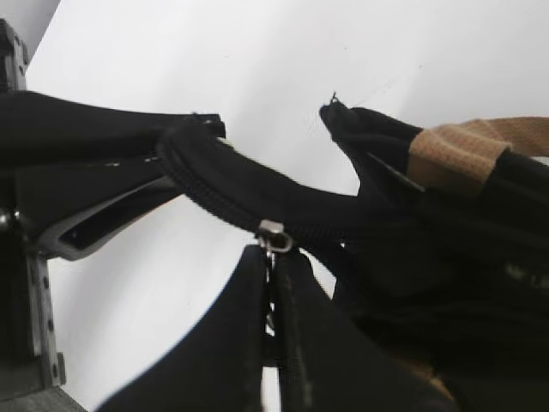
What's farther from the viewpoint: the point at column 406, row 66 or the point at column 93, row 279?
The point at column 93, row 279
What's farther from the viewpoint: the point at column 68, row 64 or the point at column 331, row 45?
The point at column 68, row 64
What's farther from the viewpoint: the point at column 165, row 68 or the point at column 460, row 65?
The point at column 165, row 68
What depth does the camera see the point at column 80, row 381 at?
Around 16.4 inches
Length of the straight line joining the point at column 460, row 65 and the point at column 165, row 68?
Around 11.7 inches
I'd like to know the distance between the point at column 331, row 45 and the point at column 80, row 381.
Around 15.9 inches
